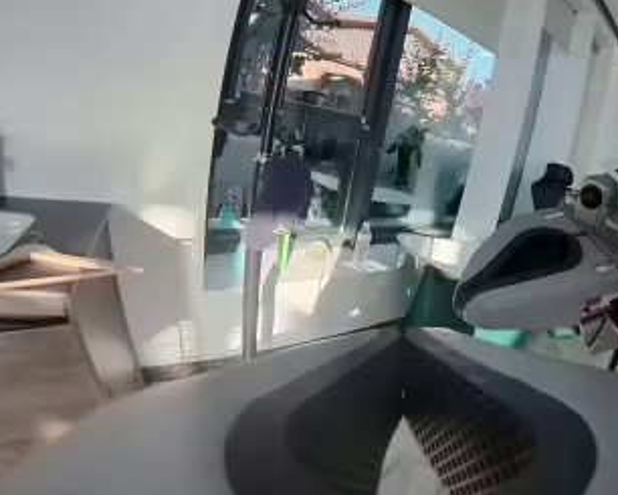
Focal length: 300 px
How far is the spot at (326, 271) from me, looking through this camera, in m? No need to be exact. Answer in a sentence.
The distance from the camera to the spot at (326, 271) is 1.45 meters.
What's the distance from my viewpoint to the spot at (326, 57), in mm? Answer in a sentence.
Along the camera's viewing axis, the spot at (326, 57) is 1214 millimeters out.
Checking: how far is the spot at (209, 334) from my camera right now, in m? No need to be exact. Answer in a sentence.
The spot at (209, 334) has a depth from the camera of 1.26 meters.
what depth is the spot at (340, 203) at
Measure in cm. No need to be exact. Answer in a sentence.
The camera is separated from the spot at (340, 203) by 157 centimeters.
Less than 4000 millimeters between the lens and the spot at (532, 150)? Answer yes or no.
Yes.
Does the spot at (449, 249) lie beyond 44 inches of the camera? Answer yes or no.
Yes.
